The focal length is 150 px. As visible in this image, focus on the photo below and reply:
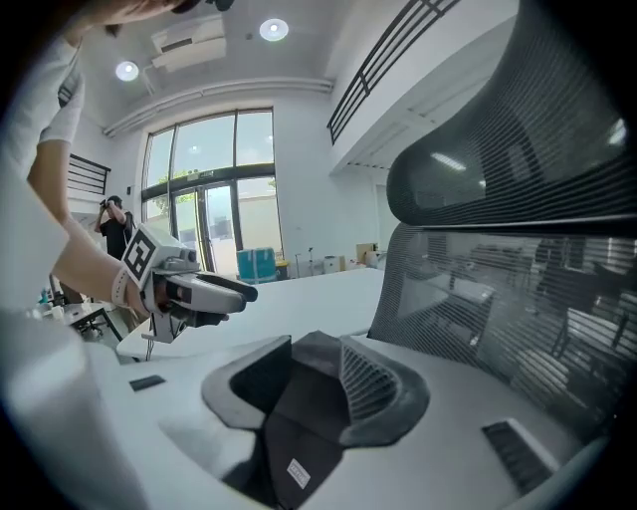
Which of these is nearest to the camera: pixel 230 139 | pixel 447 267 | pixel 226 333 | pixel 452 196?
pixel 452 196

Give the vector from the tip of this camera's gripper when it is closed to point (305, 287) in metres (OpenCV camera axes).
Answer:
(-0.060, 0.074, 0.627)

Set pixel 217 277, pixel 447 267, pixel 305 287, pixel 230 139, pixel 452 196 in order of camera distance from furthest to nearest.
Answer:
1. pixel 230 139
2. pixel 305 287
3. pixel 217 277
4. pixel 447 267
5. pixel 452 196

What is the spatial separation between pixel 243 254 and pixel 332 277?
5.302 feet

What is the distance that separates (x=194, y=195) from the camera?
2621mm

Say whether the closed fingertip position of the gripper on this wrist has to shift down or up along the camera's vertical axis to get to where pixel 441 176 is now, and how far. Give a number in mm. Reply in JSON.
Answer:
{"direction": "up", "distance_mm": 162}

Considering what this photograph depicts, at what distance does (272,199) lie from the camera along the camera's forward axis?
306.9 cm

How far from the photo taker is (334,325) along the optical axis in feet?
1.288

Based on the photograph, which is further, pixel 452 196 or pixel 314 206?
pixel 314 206

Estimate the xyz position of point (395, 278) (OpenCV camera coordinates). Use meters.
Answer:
(0.165, 0.036, 0.301)

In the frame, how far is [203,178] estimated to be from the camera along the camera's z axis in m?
2.593

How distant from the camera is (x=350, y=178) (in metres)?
3.146

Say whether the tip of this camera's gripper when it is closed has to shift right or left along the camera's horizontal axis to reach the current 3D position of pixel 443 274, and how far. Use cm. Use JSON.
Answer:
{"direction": "right", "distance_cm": 19.0}

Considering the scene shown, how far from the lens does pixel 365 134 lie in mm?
1613

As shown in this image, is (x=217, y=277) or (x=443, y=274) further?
(x=217, y=277)

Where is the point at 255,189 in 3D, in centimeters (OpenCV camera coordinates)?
(-138.1, -157.0, 295.6)

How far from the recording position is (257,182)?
9.637 feet

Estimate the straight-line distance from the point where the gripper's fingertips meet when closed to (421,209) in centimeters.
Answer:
23.0

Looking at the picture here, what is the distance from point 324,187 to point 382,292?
10.500 feet

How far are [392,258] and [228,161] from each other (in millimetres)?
3873

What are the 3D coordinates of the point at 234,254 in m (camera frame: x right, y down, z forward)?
(-1.851, -0.158, 3.053)

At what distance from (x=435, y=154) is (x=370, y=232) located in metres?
3.557

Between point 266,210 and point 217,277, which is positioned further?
point 266,210

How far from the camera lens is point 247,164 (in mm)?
2767

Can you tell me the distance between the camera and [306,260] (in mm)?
3226

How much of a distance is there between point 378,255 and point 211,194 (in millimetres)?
3913

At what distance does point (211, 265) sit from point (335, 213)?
2993mm
